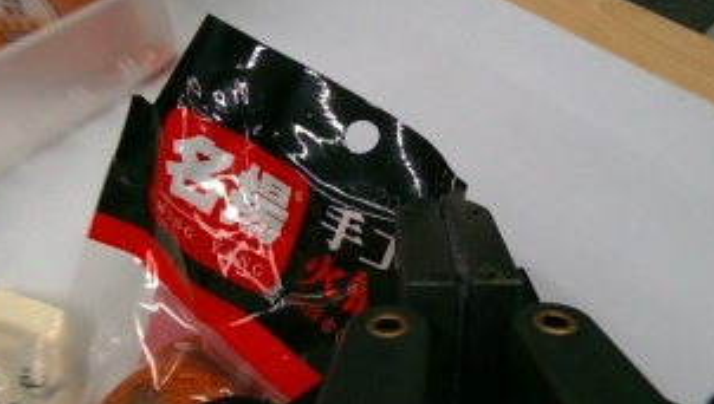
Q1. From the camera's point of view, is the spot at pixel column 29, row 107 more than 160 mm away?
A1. Yep.

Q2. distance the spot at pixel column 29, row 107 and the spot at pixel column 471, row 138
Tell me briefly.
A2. About 191 mm apart.

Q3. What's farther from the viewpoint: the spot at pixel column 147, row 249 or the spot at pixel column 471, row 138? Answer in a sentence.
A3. The spot at pixel column 471, row 138 lies farther out.

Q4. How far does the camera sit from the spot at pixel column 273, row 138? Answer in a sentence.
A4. I'd estimate 115 mm.

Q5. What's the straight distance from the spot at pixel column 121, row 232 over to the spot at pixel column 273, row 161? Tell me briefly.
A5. Around 40 mm.

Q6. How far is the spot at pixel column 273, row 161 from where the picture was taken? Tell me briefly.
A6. Somewhere near 114 mm.

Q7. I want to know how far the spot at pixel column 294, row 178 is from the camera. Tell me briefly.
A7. Close to 113 mm.

